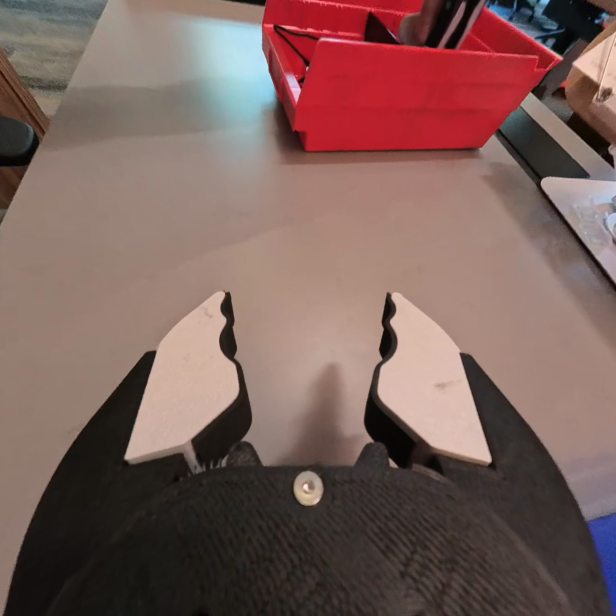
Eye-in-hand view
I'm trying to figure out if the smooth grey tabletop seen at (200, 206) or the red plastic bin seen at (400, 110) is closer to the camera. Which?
The smooth grey tabletop
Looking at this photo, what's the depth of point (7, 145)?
27.9 cm
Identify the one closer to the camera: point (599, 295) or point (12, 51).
Point (599, 295)
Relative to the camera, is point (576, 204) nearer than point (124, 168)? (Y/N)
N
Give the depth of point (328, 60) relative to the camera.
23.6 cm
